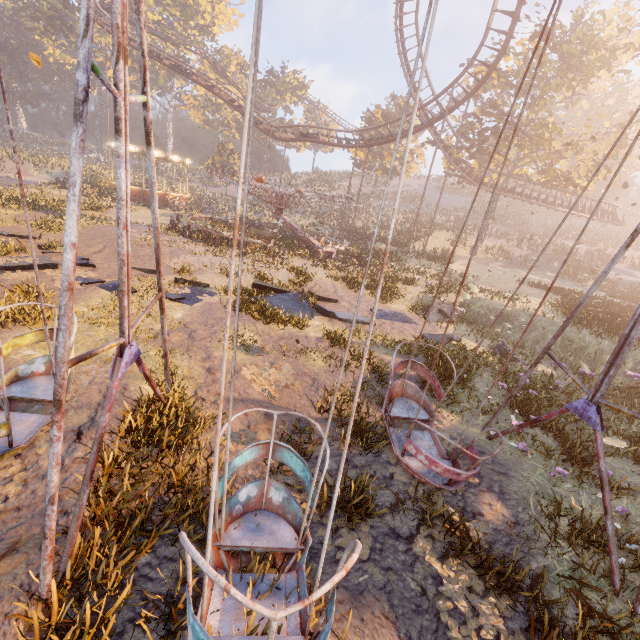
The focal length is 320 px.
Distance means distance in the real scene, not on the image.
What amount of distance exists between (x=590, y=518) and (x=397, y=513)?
3019 mm

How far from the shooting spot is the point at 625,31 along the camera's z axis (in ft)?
80.4

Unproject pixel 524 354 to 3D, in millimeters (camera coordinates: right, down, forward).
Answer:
(7299, 1231, 11422)

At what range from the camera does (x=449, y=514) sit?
186 inches

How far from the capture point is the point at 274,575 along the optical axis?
319 cm

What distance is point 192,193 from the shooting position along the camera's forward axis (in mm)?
43625

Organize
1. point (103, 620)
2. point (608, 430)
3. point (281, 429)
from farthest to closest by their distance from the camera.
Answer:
point (608, 430)
point (281, 429)
point (103, 620)

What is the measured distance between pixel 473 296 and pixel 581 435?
9.38 meters

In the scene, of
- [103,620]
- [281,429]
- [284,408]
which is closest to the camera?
[103,620]

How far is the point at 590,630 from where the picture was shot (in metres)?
3.47

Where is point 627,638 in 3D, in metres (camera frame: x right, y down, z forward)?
(3.27, 3.38, 3.40)

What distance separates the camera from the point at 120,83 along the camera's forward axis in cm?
264

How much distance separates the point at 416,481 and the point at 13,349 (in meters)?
6.45

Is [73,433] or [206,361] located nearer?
[73,433]

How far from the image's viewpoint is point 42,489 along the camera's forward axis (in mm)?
3883

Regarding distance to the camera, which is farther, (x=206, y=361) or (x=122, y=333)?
(x=206, y=361)

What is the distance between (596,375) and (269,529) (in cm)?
1171

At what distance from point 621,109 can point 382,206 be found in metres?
82.6

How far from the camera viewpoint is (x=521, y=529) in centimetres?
454

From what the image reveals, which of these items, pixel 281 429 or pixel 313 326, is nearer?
pixel 281 429

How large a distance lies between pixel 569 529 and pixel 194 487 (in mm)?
5183

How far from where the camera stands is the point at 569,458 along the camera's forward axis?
5.88 m

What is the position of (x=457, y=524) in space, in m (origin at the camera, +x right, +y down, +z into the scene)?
(1.94, 2.89, 4.52)
